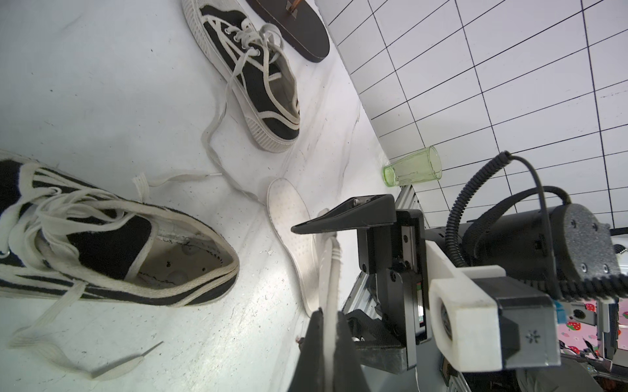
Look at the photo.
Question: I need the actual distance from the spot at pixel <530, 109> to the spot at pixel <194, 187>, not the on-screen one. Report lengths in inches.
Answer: 27.7 inches

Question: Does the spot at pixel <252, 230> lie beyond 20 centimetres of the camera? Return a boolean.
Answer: true

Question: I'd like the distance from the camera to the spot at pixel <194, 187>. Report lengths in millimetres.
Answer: 284 millimetres

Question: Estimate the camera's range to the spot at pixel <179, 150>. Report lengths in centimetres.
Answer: 28.0 centimetres

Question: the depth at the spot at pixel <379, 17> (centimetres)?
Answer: 56.9 centimetres

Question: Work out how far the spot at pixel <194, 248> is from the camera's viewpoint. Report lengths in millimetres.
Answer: 254 millimetres

